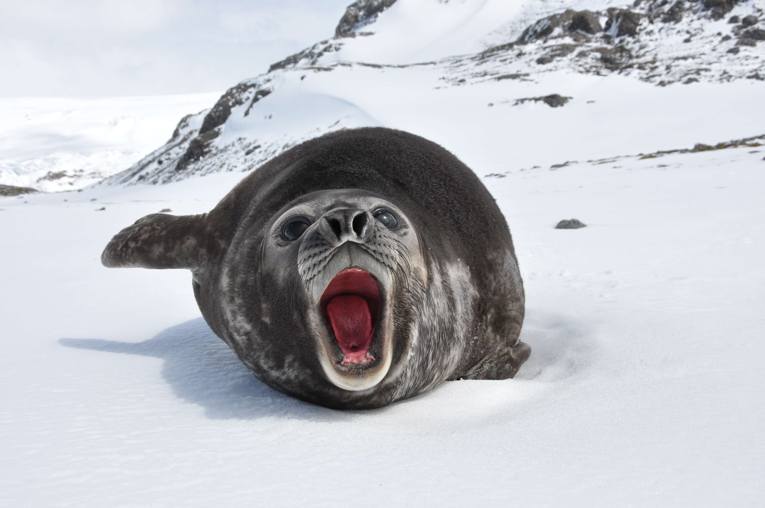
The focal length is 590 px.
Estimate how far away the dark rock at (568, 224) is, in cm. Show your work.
Opposite edges: (555, 225), (586, 225)
Actual span ≈ 38.1 cm
Span in the image = 586 − 555 = 31 px
Distance = focal length × actual span ÷ span in the image = 590 × 38.1 ÷ 31 = 725.1 cm
